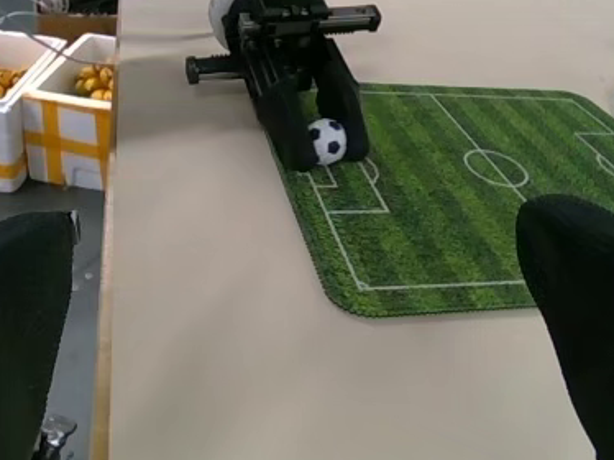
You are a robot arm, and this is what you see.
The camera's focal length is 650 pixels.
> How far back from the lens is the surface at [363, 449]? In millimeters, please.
About 192 mm
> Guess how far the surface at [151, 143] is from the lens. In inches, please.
About 12.2 in
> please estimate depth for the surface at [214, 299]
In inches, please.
About 9.1 in
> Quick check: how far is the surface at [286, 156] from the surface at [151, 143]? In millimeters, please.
About 66 mm
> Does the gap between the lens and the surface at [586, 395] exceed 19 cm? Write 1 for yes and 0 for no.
0
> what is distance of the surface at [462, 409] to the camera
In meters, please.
About 0.209 m
